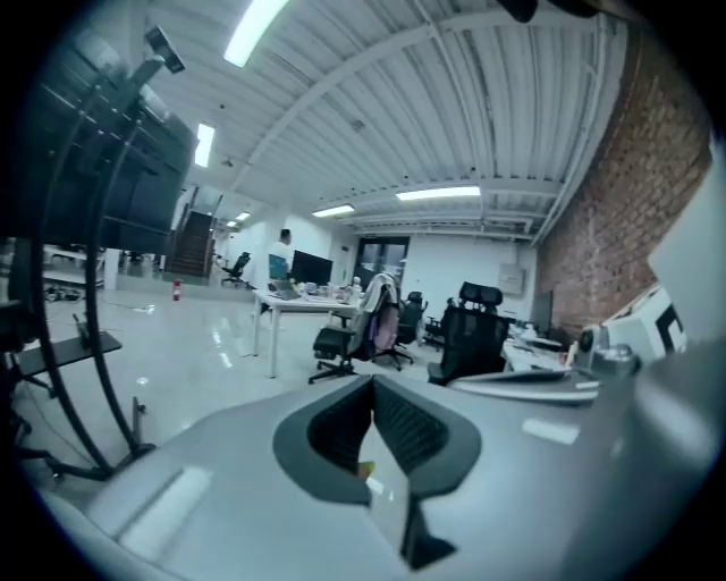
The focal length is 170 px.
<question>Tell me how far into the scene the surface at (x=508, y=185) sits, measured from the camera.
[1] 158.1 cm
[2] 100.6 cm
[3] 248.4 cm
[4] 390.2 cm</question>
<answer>[1] 158.1 cm</answer>
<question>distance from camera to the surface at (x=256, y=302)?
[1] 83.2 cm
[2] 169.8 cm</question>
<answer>[2] 169.8 cm</answer>
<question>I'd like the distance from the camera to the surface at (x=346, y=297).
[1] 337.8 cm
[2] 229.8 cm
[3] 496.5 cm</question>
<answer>[2] 229.8 cm</answer>
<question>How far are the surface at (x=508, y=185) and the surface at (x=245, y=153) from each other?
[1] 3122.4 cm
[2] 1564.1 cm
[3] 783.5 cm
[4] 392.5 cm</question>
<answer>[4] 392.5 cm</answer>
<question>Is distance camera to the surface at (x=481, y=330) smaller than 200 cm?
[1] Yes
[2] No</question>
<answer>[1] Yes</answer>
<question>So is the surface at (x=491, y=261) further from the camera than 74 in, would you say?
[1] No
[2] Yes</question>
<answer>[2] Yes</answer>
